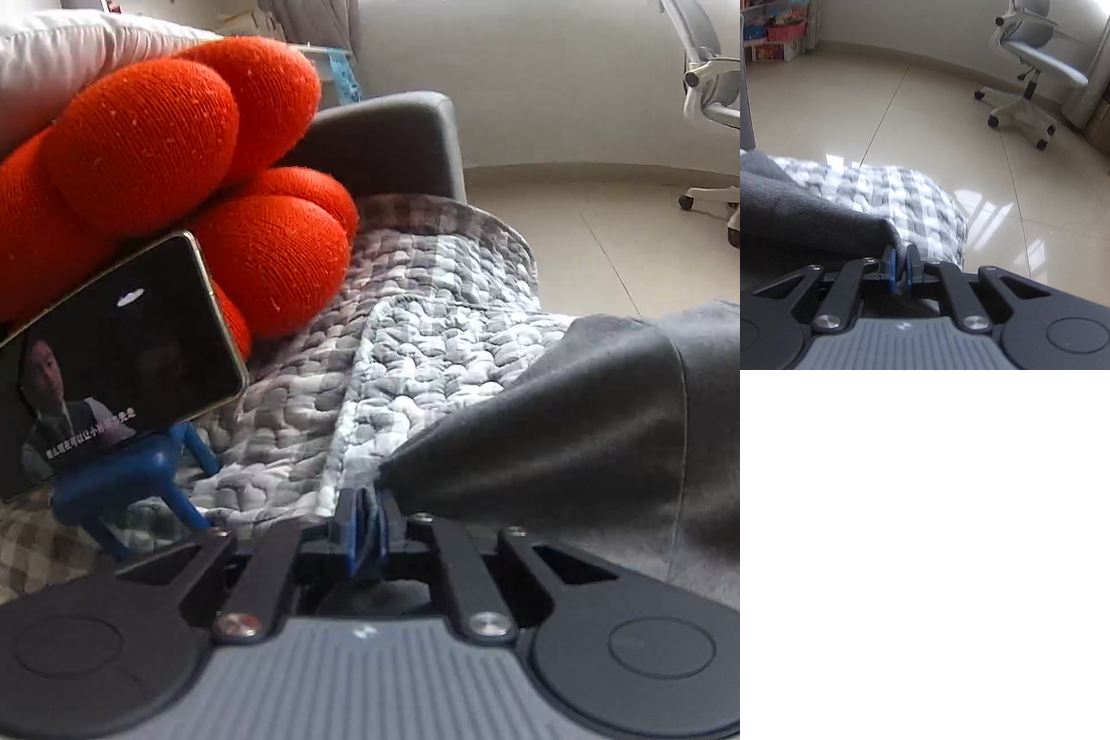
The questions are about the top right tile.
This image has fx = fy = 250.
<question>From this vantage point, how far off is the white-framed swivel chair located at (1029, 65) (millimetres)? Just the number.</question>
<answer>1064</answer>
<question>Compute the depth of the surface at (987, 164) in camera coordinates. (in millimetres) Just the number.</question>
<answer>1009</answer>
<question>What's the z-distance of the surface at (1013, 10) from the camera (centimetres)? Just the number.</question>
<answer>98.0</answer>
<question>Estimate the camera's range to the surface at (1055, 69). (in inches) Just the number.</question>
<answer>38.3</answer>
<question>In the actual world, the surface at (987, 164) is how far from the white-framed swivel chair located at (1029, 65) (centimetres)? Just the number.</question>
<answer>56.9</answer>
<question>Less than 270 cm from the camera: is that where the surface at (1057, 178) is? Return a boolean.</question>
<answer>true</answer>
